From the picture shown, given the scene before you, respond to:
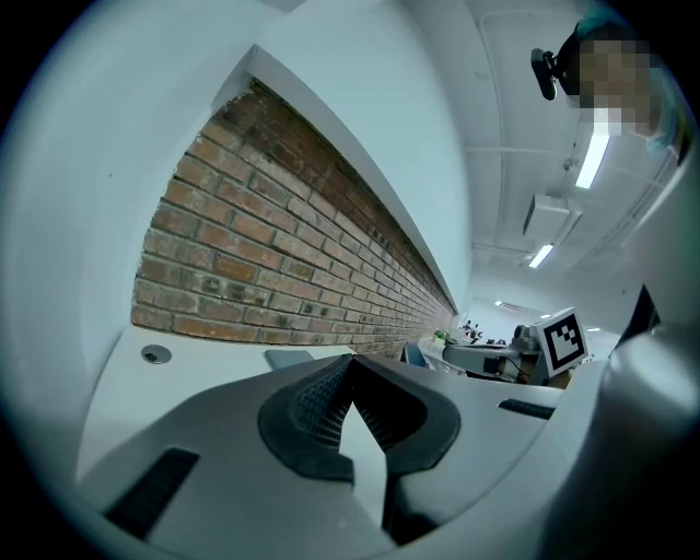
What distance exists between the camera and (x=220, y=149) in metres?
0.282

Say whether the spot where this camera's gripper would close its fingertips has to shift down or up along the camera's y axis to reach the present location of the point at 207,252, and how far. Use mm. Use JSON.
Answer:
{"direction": "up", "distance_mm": 111}

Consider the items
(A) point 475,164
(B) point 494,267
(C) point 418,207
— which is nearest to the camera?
(C) point 418,207

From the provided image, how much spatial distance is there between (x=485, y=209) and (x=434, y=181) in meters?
2.583

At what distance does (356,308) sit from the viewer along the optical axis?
80.1cm

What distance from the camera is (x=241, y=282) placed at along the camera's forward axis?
402mm

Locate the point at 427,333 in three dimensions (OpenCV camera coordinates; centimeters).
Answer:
(105.4, 79.8, 211.1)

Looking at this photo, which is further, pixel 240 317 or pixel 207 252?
pixel 240 317

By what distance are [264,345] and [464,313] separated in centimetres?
554.9

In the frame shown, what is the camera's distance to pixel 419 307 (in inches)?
61.55

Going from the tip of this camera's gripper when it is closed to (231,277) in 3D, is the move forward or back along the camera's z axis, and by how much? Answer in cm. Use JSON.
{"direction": "forward", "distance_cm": 27.0}

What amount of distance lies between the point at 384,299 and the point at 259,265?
0.743 metres

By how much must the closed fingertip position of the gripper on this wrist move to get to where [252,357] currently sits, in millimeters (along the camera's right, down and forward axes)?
(-281, 172, 280)

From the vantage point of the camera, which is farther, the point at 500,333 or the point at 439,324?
the point at 500,333

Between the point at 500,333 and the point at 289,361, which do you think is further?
the point at 500,333

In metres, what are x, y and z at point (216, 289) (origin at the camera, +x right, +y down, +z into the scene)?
(-0.346, 0.035, 0.355)

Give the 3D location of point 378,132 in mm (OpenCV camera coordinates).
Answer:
(92, -473, 443)

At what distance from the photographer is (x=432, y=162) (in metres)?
0.799

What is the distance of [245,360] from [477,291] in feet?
18.521

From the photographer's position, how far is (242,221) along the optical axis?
0.373m

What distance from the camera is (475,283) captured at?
14.108ft

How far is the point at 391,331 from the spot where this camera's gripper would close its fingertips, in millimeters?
1160

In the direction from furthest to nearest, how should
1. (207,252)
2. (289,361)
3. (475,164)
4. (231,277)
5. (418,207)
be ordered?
(475,164), (418,207), (289,361), (231,277), (207,252)

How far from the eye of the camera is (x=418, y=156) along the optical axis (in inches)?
26.13

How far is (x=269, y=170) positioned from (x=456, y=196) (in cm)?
166.2

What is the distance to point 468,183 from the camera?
184.6 centimetres
